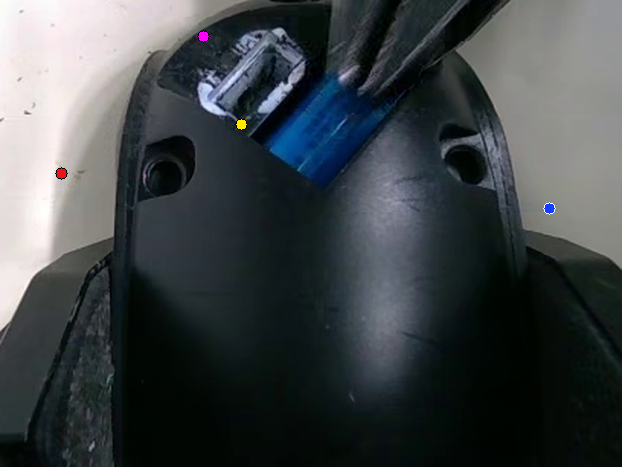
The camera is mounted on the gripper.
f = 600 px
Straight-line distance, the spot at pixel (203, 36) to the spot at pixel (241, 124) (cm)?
Approx. 1.6 cm
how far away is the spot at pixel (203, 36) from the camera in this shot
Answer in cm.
Approx. 8.6 cm
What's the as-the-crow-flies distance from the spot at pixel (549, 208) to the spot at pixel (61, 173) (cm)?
Approx. 8.8 cm
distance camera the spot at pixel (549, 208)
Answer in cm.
Approx. 11.1 cm
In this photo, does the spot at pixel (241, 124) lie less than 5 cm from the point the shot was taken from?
No
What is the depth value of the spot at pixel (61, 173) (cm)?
Approx. 10.5 cm
